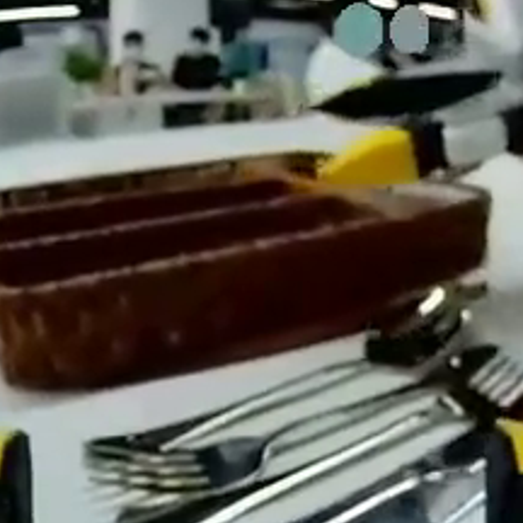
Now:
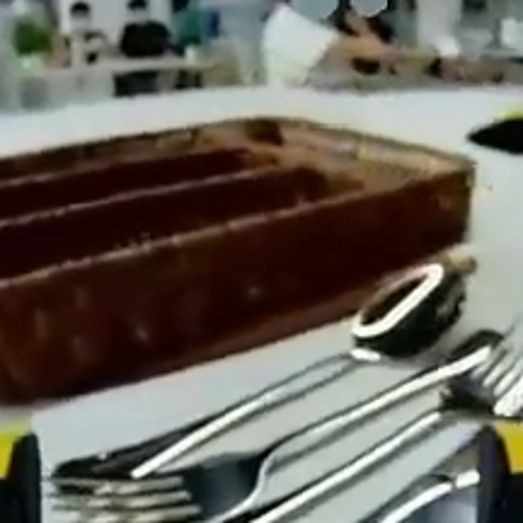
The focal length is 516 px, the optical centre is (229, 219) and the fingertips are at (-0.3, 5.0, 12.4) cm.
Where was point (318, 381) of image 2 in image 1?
[330, 382]
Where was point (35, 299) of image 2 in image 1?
[80, 301]
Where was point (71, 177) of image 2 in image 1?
[117, 201]
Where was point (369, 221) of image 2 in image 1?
[387, 245]
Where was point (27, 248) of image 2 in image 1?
[74, 257]
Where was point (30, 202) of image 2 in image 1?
[79, 221]
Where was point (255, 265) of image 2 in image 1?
[280, 280]
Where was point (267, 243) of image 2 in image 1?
[292, 261]
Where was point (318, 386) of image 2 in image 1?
[330, 386]
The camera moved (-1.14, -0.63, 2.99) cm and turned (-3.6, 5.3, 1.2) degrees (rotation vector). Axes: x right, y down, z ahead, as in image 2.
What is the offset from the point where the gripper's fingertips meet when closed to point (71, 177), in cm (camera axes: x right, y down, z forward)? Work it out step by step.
In image 1: (117, 201)
Lens distortion: small
With the camera's turn undone = (117, 201) rotated by (3.6, -5.3, -1.2) degrees = (65, 170)
Shift in y = 170 - 177 = -7 px, too small to triangulate
Depth ≈ 35.0 cm
Right of the camera ≈ -11.1 cm
Down from the camera ≈ -2.9 cm
Offset = (right, down, depth) - fingertips = (-11.1, -2.9, 35.0) - (-0.3, 5.0, 12.4) = (-10.8, -7.9, 22.6) cm
Between the fingers? no
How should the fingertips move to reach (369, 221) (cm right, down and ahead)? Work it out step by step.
In image 1: (387, 245)
Lens distortion: small
With the camera's turn undone = (387, 245) rotated by (3.6, -5.3, -1.2) degrees = (336, 210)
Shift in x = 336 - 369 = -33 px
Pixels from centre = 336 - 229 = 107 px
Depth = (focal length × move right - pixels from centre × move ahead) / shift = (516 × (-1.14) - 107 × 2.99) / (-33) = (-588.24 - 319.93) / (-33) = -908.17 / (-33) = 27.5 cm
Right of the camera = (x - centre x) × depth / focal length = (369 - 229) × 27.5 / 516 = 7.5 cm
Down from the camera = (y - centre y) × depth / focal length = (221 - 219) × 27.5 / 516 = 0.1 cm
Offset = (right, down, depth) - fingertips = (7.5, 0.1, 27.5) - (-0.3, 5.0, 12.4) = (7.8, -4.9, 15.1) cm
Between the fingers? no
